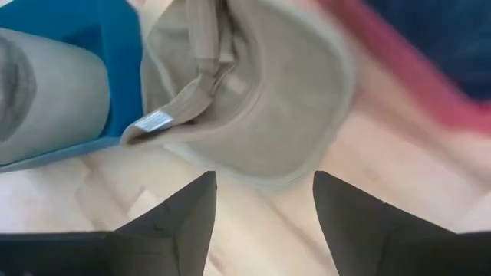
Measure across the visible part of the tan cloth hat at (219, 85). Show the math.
True span ≈ 21.8 cm
Edge pixels: (142, 74), (349, 104)
Span in pixels = √((349 - 142)² + (104 - 74)²) = 209 px
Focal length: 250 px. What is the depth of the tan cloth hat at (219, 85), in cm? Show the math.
Distance = focal length · true span / span in pixels = 250 · 21.8 / 209 = 26.1 cm
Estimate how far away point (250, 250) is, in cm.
25.3
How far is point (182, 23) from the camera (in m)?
0.275
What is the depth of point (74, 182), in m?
0.327
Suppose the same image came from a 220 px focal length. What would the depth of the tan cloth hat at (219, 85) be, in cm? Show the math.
Distance = focal length · true span / span in pixels = 220 · 21.8 / 209 = 22.9 cm
